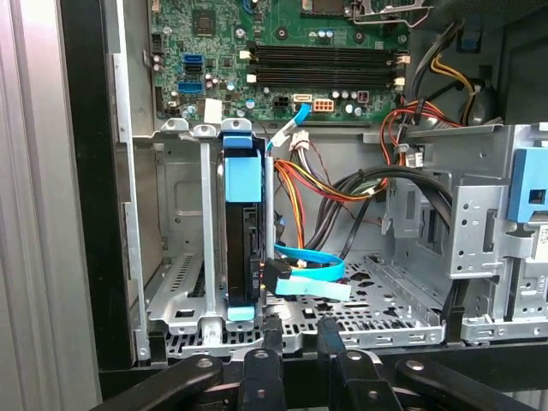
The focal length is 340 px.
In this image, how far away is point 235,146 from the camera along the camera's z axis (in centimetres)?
19.2

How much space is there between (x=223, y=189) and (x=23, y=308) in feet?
1.00

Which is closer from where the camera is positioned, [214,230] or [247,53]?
[214,230]

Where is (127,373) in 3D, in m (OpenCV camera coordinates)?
(-0.085, 0.095, 0.195)

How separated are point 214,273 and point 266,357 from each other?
0.11m

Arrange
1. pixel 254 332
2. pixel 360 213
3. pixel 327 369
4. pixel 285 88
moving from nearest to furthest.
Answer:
pixel 327 369 < pixel 254 332 < pixel 285 88 < pixel 360 213

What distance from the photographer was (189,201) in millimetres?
355

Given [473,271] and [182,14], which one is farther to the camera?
[182,14]

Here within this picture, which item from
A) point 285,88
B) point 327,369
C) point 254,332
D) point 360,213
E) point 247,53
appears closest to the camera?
point 327,369

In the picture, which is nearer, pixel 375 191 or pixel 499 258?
pixel 499 258

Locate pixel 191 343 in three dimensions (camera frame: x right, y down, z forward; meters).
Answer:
(-0.052, 0.084, 0.212)

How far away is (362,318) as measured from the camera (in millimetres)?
251

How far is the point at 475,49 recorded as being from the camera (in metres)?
0.35

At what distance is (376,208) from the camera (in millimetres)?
375

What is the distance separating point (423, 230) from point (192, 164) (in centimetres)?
24.1

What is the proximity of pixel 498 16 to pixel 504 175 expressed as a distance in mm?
193

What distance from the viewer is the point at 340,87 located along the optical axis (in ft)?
1.09

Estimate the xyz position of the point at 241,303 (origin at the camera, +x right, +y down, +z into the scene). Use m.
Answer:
(-0.020, 0.060, 0.216)

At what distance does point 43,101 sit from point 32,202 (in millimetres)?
101

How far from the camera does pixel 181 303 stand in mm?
236

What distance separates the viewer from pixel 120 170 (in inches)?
7.08

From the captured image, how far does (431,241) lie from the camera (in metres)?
0.32

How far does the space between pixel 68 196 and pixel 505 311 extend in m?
0.40
